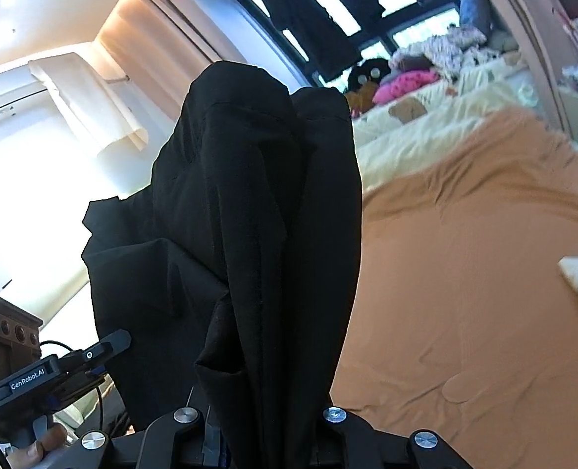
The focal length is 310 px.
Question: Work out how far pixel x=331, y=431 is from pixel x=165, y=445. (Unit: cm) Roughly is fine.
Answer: 4 cm.

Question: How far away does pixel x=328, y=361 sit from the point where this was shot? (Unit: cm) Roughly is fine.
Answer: 8 cm.

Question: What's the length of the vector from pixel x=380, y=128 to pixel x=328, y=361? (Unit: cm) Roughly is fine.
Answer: 94 cm.

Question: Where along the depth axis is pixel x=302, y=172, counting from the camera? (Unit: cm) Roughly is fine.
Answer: 9 cm.

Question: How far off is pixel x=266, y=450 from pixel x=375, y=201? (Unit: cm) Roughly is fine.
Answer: 65 cm.

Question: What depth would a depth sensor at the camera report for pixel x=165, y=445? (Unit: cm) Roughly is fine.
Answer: 5 cm.

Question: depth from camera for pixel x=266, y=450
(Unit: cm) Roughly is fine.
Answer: 6 cm.

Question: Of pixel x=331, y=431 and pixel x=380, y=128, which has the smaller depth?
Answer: Pixel x=331, y=431.

